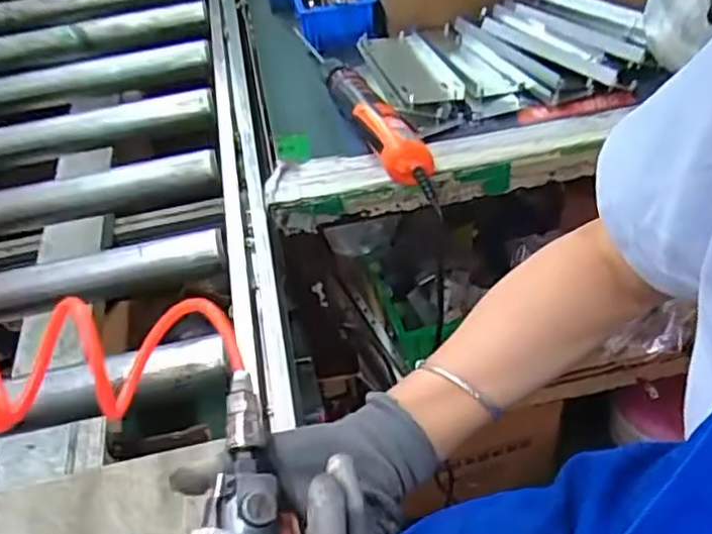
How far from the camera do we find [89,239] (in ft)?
3.773

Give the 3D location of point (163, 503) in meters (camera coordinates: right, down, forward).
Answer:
(-0.135, 0.166, 0.471)

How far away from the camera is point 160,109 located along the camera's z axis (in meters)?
0.925

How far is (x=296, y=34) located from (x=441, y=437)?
0.654 m

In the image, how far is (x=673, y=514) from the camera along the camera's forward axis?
241mm

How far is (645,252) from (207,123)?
0.720 meters

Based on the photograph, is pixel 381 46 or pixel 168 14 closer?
pixel 381 46

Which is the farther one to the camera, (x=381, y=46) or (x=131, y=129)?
(x=131, y=129)

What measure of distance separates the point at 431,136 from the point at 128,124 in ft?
1.446

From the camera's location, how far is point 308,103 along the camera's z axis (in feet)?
3.077

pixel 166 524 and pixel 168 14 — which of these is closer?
pixel 166 524

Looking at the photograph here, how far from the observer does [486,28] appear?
0.800 metres

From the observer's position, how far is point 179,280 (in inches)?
28.30

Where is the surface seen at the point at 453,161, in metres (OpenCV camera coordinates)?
(0.098, -0.104, 0.686)

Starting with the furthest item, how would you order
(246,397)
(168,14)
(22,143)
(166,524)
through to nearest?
(168,14) > (22,143) > (166,524) > (246,397)

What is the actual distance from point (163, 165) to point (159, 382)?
325 mm

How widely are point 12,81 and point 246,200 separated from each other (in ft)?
1.713

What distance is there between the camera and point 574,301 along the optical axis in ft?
1.432

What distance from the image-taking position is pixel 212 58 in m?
1.048

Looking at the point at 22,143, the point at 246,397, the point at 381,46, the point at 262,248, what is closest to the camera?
the point at 246,397

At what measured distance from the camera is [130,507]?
1.541 feet

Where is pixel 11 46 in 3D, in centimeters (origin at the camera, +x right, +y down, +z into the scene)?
(-56.1, -35.6, 116.9)

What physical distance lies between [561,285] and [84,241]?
0.918 meters
